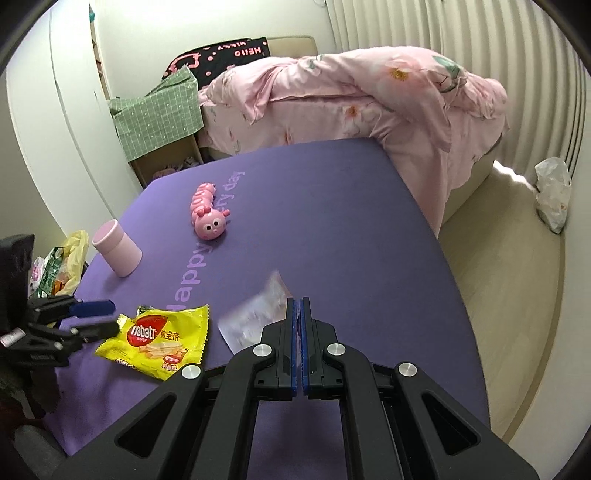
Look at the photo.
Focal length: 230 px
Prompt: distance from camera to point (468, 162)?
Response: 57.6 centimetres

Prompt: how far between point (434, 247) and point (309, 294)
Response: 13.2 centimetres

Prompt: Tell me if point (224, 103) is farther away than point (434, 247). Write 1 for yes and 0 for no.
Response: 1

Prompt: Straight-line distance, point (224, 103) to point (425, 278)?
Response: 113.5 centimetres

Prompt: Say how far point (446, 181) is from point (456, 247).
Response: 54.5 centimetres

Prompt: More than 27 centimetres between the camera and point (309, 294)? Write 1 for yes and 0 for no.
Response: 0

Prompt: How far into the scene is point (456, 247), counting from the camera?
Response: 82.5 centimetres

